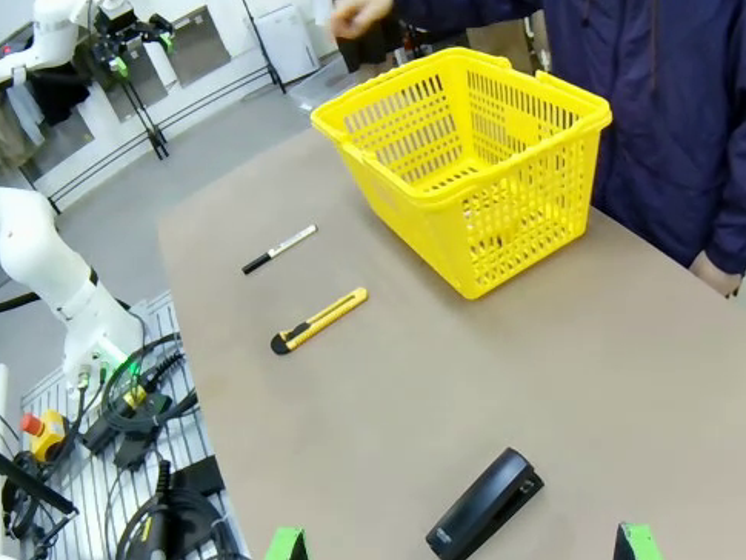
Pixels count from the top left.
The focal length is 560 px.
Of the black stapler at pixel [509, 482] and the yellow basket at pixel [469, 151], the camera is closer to the black stapler.
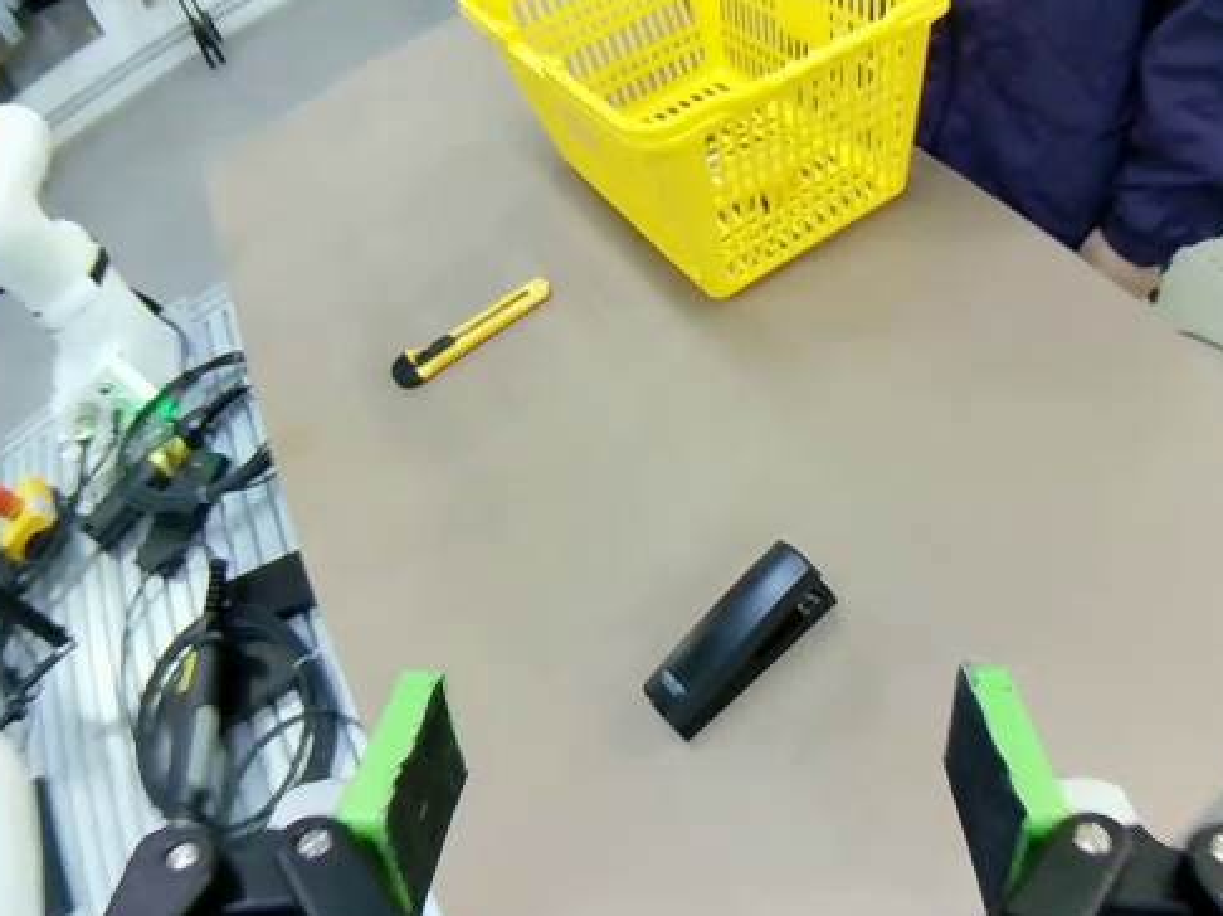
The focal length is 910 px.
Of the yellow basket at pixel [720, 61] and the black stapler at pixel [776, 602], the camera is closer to the black stapler.
